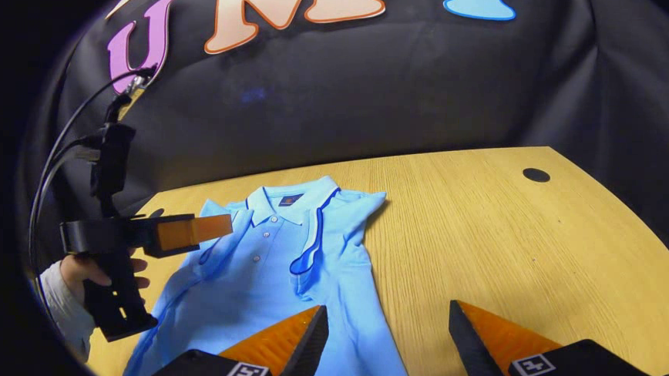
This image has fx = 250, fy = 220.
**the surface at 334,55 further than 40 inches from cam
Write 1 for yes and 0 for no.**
0

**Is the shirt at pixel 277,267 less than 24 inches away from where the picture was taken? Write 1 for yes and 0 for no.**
1

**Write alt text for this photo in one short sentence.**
A hand holds a black and orange gripper over a light blue polo shirt on a wooden table.

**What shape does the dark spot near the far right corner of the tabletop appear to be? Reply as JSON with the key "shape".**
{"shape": "oval"}

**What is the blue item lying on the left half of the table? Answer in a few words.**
A polo shirt

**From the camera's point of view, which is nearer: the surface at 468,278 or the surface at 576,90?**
The surface at 468,278.

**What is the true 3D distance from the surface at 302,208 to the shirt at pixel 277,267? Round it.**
~5 inches.

